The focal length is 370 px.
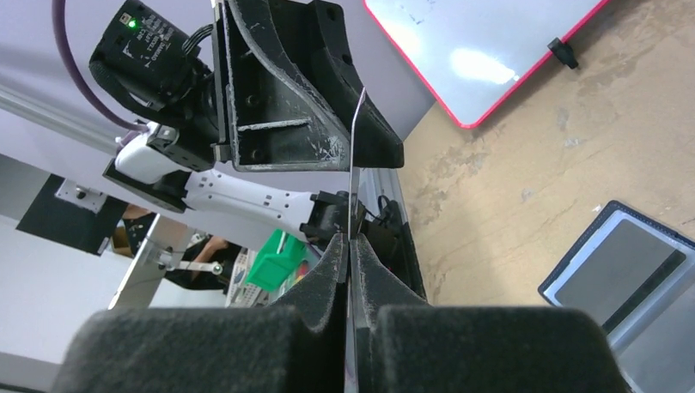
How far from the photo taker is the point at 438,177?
579 millimetres

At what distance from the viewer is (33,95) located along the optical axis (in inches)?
27.64

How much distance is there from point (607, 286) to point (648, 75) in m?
0.204

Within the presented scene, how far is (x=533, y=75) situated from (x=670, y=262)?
0.304 metres

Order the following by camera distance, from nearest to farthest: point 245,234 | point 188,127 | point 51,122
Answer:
point 188,127 → point 51,122 → point 245,234

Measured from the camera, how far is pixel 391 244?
0.564 m

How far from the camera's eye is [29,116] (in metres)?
0.697

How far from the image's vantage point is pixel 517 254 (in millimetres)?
381

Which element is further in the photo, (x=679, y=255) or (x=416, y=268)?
(x=416, y=268)

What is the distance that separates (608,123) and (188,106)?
14.88 inches

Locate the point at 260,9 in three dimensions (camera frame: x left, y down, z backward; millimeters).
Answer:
(46, -100, -200)

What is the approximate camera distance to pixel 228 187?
54.8 centimetres

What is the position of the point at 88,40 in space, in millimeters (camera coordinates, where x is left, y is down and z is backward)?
(441, -266, -640)

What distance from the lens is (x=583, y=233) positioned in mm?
323

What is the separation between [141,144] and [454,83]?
0.412 metres

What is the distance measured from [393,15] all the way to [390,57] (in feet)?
0.455

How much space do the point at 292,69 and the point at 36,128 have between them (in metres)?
0.800

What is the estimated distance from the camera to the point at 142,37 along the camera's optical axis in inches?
9.63

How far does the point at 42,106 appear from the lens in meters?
0.705

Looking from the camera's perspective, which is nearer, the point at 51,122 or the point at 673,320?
the point at 673,320

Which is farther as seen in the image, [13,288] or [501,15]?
[13,288]

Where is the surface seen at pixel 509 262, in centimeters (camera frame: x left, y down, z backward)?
(-17.0, 6.9, -38.6)

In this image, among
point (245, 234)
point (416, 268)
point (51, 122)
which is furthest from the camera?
point (245, 234)
